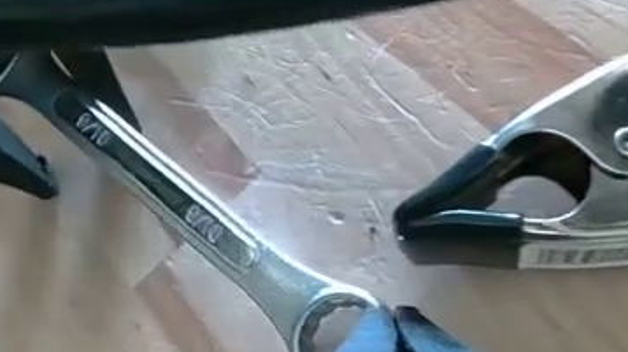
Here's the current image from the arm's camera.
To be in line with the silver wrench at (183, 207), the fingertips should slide 46mm to the left.
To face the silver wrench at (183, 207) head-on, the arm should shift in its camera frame up.
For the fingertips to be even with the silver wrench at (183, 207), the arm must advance 26mm.
